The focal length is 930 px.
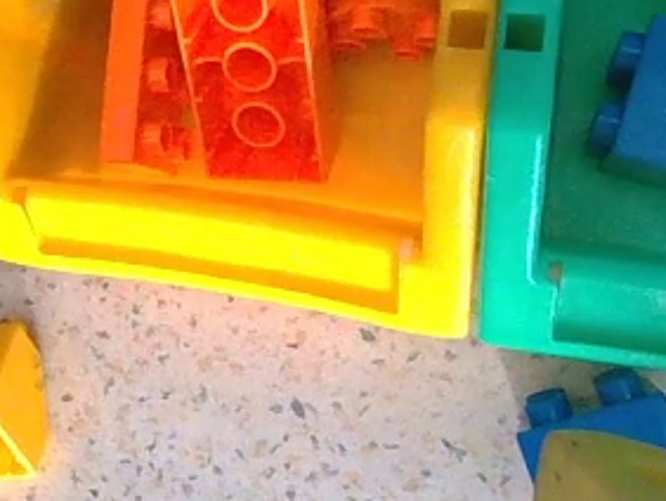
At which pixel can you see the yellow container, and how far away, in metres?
(220, 244), 0.211 metres

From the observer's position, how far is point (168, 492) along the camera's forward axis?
0.255m

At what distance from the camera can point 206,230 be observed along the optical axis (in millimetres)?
208

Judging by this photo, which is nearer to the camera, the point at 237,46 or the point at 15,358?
the point at 237,46

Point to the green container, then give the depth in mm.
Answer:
(549,34), 158 mm

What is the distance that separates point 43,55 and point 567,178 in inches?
5.18

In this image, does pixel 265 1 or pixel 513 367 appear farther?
pixel 513 367

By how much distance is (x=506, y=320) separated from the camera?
0.197 meters

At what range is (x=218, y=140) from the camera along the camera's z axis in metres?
0.226

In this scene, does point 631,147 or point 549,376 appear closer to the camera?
point 631,147

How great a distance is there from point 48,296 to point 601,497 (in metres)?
0.210

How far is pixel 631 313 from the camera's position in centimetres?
19.0

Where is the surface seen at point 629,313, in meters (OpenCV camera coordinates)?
(0.058, 0.012, 0.190)

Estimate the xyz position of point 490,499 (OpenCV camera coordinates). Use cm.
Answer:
(3.7, 5.9, 23.6)

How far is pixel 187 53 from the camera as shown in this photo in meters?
0.211

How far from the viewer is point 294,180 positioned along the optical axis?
22.8 centimetres

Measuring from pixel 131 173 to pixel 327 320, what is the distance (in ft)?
0.210

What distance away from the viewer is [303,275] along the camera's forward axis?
0.211 meters

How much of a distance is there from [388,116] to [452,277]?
2.44 inches

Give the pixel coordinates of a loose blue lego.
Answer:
(610, 421)
